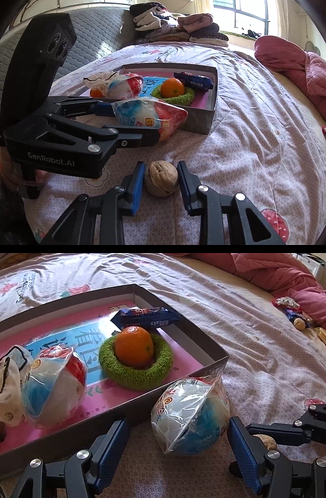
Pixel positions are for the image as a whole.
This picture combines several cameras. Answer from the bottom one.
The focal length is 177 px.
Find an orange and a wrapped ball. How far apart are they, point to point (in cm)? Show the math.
Orange: pixel (134, 346), depth ~ 15.8 cm
Wrapped ball: pixel (53, 388), depth ~ 9.2 cm
Gap in the image plane ~ 5.2 cm
Depth gap = 15.8 - 9.2 = 6.6 cm
Distance = sqrt(gap in the image plane**2 + depth gap**2) = sqrt(5.2**2 + 6.6**2) = 8.4 cm
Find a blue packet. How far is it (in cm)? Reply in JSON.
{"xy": [151, 317], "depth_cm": 18.4}
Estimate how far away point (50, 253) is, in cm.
65.2
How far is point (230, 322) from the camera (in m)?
0.289
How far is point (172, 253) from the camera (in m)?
0.674
